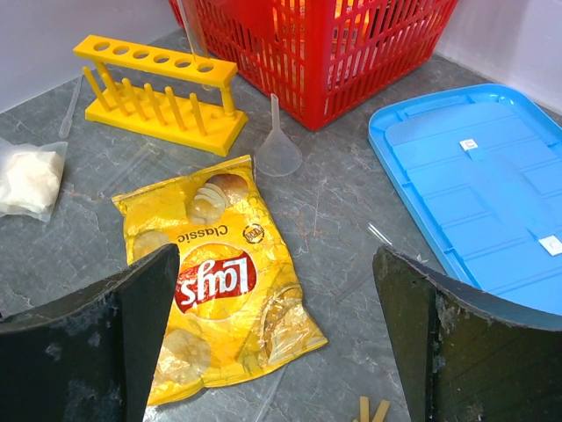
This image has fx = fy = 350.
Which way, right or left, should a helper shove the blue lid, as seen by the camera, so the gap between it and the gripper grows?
right
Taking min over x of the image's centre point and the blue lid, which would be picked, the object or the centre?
the centre
